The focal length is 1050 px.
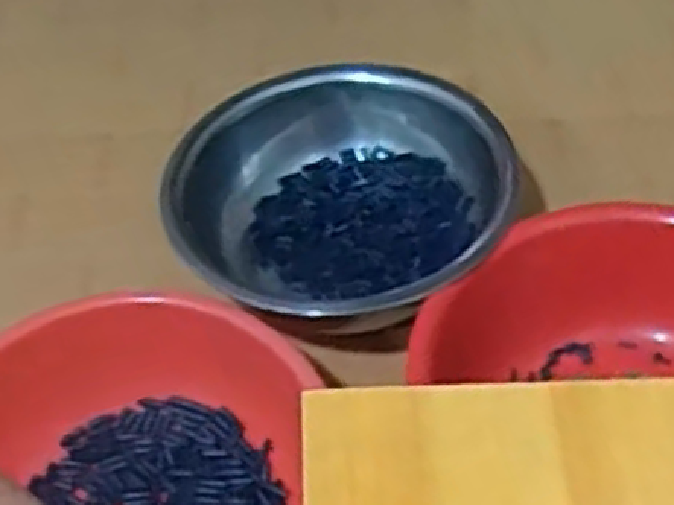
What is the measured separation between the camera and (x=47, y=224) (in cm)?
111.1

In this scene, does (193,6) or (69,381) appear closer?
(69,381)

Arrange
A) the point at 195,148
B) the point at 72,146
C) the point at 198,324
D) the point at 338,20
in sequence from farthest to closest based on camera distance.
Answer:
the point at 338,20
the point at 72,146
the point at 195,148
the point at 198,324

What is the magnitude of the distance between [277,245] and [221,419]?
207 millimetres

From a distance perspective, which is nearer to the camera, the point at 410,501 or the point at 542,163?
the point at 410,501

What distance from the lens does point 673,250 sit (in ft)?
2.902

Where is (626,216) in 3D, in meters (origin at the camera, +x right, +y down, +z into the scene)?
(0.246, -0.031, 0.894)

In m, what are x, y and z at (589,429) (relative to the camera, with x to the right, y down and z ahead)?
(0.095, 0.066, 0.398)

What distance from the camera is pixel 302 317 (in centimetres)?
89.2

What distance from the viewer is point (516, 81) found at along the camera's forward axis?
123.9cm

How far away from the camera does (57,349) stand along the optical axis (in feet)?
3.022

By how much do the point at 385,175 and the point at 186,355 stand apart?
29.7cm

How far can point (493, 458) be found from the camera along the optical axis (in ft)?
1.283

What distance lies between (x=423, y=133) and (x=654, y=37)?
0.349 meters

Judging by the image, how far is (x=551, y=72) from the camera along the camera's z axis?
1.240m

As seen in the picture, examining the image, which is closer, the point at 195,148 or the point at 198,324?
the point at 198,324

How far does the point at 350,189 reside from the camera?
1085mm

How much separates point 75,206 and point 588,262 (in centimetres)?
54.5

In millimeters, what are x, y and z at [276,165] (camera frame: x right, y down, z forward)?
(-62, -89, 1066)

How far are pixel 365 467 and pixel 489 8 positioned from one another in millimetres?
982

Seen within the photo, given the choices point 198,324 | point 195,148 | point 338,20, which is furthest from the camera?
point 338,20

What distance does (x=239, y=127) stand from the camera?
108.1 cm

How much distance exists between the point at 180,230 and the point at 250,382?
183 mm
